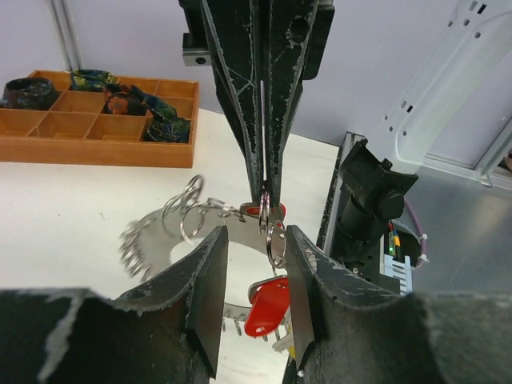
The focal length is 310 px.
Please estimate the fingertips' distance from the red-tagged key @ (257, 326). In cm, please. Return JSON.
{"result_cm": 7.6}
